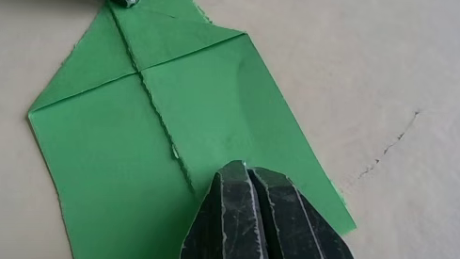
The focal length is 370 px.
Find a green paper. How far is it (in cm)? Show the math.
Location: (164, 96)
Endpoints: (53, 177), (269, 74)
Size in pixels = √((269 − 53)² + (177 − 74)²) = 239 px
True size ≈ 7.4 cm
Distance = focal length × true size / size in pixels = 370 × 7.4 / 239 = 11.5 cm
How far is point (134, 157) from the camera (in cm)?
10.9
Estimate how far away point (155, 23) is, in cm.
13.4
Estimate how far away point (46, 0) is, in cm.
14.2
